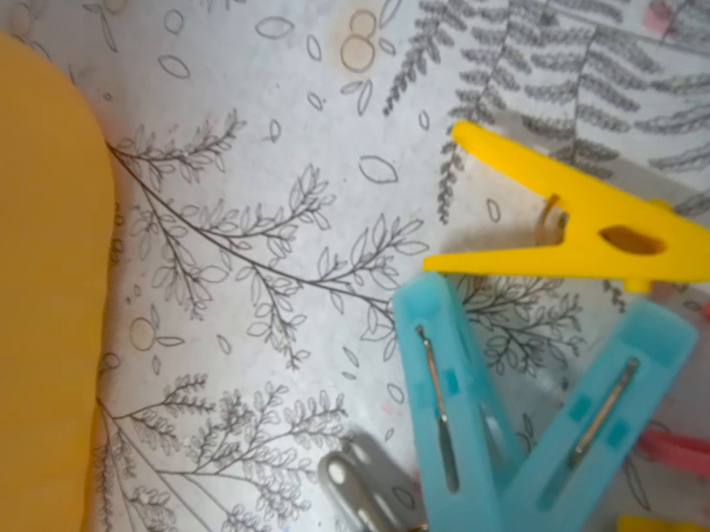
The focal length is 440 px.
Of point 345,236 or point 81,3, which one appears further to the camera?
point 81,3

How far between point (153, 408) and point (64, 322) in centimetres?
3.1

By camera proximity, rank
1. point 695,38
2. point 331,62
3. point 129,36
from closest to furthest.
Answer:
1. point 695,38
2. point 331,62
3. point 129,36

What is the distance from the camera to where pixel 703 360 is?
0.076 meters

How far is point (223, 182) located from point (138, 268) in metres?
0.036

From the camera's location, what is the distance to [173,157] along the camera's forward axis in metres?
0.134

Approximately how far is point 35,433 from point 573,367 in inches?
5.11

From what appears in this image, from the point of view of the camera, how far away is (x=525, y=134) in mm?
94

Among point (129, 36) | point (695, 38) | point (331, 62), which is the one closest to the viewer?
point (695, 38)

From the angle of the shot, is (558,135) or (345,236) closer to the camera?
(558,135)

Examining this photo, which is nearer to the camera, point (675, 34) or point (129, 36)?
point (675, 34)

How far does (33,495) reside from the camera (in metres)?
0.121

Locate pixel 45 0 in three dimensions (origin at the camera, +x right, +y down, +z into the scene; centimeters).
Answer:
(-9.0, -7.3, 15.8)

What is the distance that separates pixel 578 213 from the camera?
78mm

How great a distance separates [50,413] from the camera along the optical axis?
4.83 inches

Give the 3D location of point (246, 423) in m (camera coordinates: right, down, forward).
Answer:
(-0.028, 0.040, 0.120)

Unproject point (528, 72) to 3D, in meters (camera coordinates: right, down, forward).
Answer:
(0.038, -0.039, 0.095)

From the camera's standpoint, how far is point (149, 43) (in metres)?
0.139

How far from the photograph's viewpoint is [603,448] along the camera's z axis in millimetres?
67

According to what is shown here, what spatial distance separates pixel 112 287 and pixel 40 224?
0.100 ft

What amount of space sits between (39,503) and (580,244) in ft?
0.473

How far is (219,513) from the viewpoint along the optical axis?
0.123 metres

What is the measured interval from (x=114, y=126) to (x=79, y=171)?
0.080 feet
